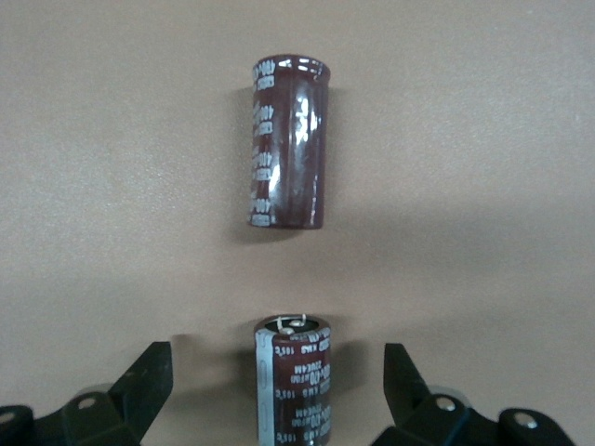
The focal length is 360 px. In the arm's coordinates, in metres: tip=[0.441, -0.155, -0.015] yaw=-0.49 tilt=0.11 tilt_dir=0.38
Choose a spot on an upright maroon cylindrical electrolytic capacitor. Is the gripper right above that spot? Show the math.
Upright maroon cylindrical electrolytic capacitor: at (293, 381)
Spot straight below the gripper: (277, 363)
Gap right in the picture ≈ 0.006 m
Gap up in the picture ≈ 0.006 m, after correcting for the viewing angle (in raw pixels, the point is below the landing spot)
Picture right, in the arm's axes = (cos(yaw), sin(yaw)) = (cos(-0.49), sin(-0.49)) = (0.882, -0.471)
Picture up, in the arm's axes = (-sin(yaw), cos(yaw)) = (0.471, 0.882)
Move = gap right × picture right + gap up × picture up = 0.006 × (0.882, -0.471) + 0.006 × (0.471, 0.882) = (0.008, 0.002) m
Target = tip + move = (0.441, -0.155) + (0.008, 0.002) = (0.449, -0.153) m
Distance to move = √(0.008² + 0.002²) = 0.008 m
Lined up (within 0.02 m)? 0.008 < 0.02, so yes
